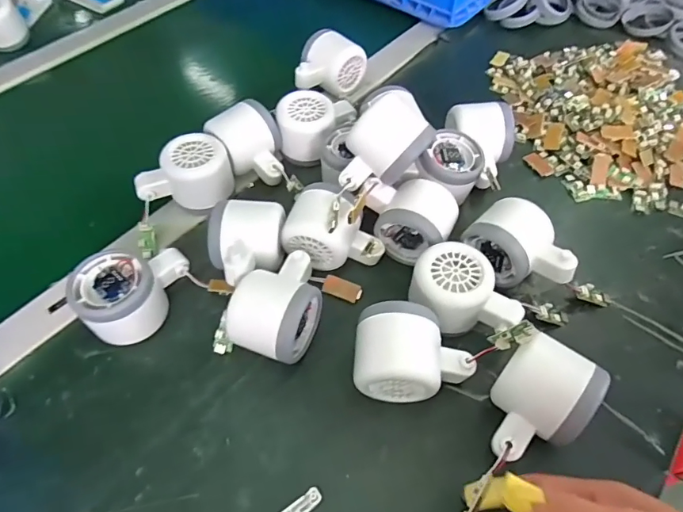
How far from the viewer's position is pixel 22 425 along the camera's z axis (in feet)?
1.062

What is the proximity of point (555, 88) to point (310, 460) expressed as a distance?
46.7 centimetres

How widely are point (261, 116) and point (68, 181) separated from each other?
416 millimetres

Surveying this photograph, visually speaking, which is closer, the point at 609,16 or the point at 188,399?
the point at 188,399

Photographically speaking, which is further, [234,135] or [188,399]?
[234,135]

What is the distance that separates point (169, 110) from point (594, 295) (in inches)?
29.54

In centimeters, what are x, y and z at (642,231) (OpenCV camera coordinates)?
(27.3, -2.3, 41.4)

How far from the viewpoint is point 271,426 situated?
0.324 meters

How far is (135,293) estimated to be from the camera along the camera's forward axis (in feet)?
1.081

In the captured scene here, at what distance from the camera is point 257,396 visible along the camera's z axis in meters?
0.336

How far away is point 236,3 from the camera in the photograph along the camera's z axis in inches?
30.74

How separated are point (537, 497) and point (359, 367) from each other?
0.419ft

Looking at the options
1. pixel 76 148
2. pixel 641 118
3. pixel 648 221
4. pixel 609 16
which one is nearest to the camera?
pixel 648 221

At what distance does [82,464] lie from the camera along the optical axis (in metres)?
0.309

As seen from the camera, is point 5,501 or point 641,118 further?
point 641,118

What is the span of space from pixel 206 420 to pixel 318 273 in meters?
0.142

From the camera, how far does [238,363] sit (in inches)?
13.86

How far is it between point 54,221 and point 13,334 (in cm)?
33.9

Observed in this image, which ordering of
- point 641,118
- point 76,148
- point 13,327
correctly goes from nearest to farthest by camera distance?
point 13,327
point 641,118
point 76,148

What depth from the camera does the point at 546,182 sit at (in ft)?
1.499

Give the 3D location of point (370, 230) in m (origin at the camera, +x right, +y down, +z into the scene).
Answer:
(0.025, -0.022, 0.391)

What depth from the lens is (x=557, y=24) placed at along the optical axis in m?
0.601

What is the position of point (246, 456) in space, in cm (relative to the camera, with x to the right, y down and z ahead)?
(-6.5, 13.6, 31.2)
